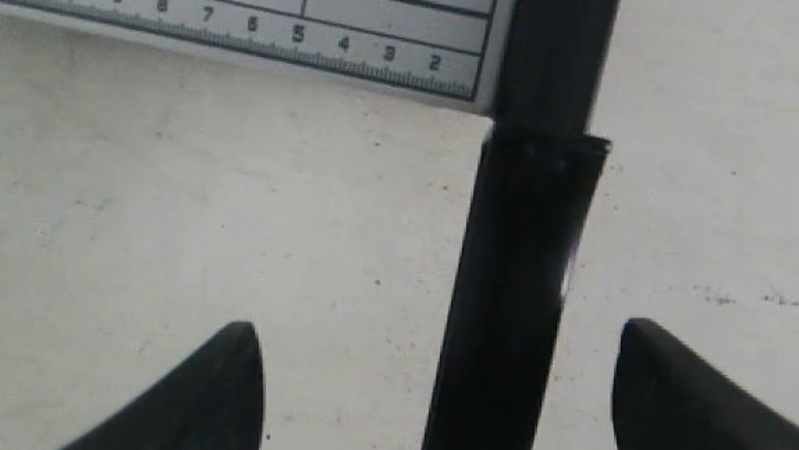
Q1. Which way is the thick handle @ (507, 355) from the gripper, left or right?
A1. Right.

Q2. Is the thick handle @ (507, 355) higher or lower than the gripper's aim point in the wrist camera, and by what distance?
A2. 0.6 centimeters up.

